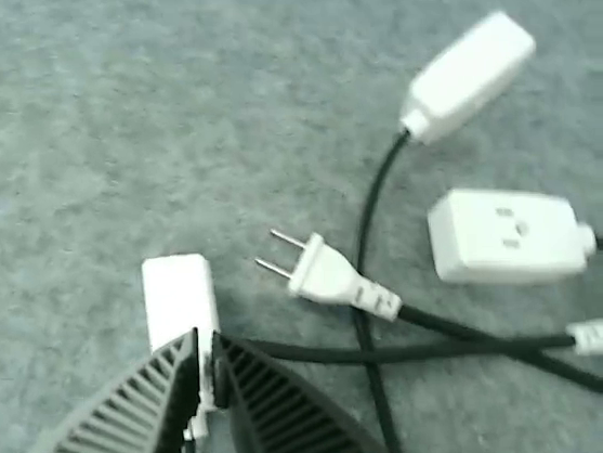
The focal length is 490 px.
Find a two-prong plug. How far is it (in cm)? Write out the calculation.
Location: (323, 279)
Endpoints: (312, 300), (345, 258)
Apparent size = √((345 - 312)² + (300 - 258)²) = 53 px
Actual size ≈ 2.0 cm
Distance = focal length × actual size / apparent size = 490 × 2.0 / 53 = 18.5 cm
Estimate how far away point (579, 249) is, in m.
0.17
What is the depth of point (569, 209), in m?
0.18
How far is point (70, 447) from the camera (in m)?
0.09
